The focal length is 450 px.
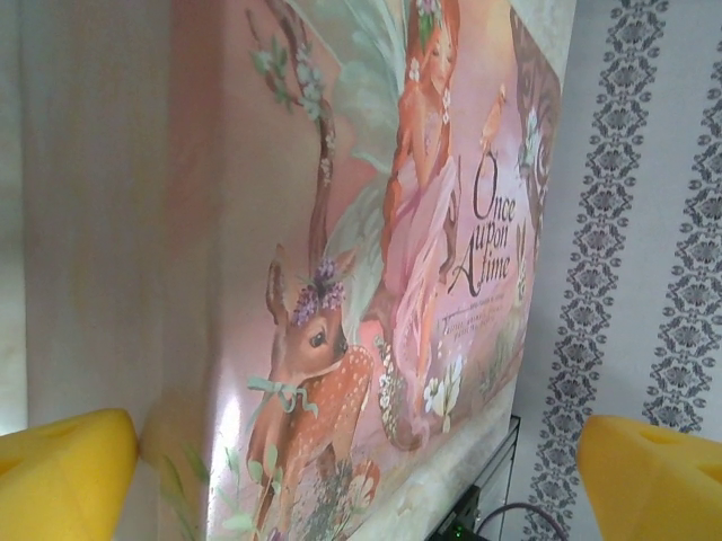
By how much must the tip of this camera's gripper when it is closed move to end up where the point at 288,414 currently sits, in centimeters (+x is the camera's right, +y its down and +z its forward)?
(-1.5, -0.3, 0.4)

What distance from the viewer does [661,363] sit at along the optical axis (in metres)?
0.635

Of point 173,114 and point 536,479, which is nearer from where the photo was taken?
point 173,114

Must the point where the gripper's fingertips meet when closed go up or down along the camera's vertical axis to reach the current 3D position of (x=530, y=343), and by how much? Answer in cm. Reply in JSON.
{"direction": "down", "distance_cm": 8.0}

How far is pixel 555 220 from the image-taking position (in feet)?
2.293

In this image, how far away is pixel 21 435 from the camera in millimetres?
78

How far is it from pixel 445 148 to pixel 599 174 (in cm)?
63.3

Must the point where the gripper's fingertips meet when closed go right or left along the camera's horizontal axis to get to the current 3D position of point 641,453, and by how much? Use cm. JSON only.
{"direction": "right", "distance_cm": 4.9}

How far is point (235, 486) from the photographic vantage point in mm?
88

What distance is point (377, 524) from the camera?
347mm

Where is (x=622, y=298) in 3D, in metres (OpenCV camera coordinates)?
(0.401, 0.036, 0.658)

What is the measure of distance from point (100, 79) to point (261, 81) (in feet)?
0.121

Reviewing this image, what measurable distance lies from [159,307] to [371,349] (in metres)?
0.060

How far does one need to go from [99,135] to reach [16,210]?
50 mm

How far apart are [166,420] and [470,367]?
0.147 m

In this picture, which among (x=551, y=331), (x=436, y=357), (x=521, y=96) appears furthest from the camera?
(x=551, y=331)

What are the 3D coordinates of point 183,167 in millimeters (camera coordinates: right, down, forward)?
(-29, -18, 75)

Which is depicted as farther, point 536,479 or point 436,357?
point 536,479

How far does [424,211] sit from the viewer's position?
0.138 m

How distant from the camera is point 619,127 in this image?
645 mm

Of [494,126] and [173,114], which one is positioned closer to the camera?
[173,114]

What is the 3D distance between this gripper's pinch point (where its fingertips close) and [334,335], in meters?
0.025

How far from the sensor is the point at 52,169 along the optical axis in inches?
4.20

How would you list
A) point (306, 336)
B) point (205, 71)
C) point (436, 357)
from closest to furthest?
1. point (205, 71)
2. point (306, 336)
3. point (436, 357)

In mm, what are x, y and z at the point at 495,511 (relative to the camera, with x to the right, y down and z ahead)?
(231, 386, 716)

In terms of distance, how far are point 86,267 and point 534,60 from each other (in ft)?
0.668

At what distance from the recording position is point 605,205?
66.2cm
